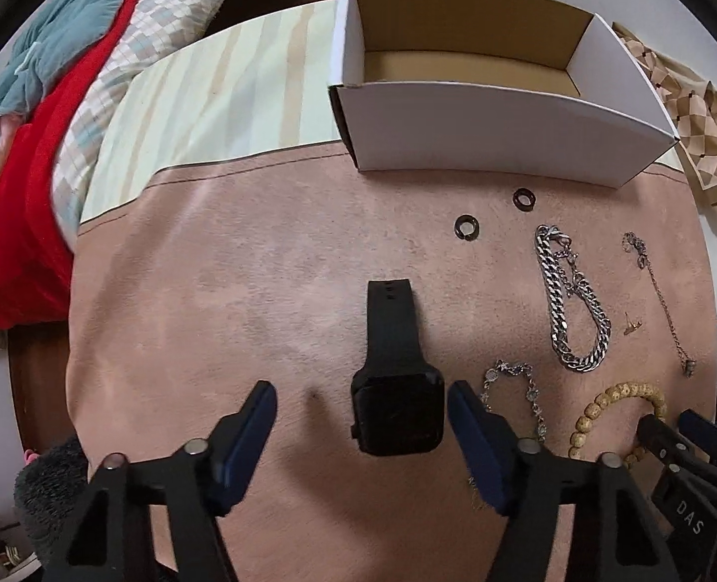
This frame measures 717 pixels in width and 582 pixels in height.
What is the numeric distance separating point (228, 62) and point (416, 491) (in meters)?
0.354

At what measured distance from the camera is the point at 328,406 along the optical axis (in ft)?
0.483

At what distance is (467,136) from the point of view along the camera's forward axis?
13.3 cm

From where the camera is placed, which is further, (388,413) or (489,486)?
(388,413)

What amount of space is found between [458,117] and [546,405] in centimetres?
15.0

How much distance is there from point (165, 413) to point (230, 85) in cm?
24.7

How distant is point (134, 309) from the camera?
17.3cm

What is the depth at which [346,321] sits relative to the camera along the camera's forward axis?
15.3 cm

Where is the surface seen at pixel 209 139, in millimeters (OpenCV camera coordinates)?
(-107, -110, 184)

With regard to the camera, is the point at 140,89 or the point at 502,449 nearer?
the point at 502,449

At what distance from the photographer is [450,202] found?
0.510ft

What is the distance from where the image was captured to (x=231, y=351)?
0.159 m

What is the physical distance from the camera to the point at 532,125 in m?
0.116

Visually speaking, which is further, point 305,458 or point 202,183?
point 202,183

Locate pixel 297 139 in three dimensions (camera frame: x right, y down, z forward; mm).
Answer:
(-38, -96, 175)

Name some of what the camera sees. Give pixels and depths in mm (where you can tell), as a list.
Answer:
- white cardboard box (499, 129): 124 mm
- black square smartwatch (399, 409): 96 mm
- pink felt mat (259, 274): 163 mm
- silver chain bracelet (572, 304)

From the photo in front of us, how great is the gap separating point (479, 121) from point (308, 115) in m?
0.112

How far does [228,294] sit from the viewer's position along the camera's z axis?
164mm
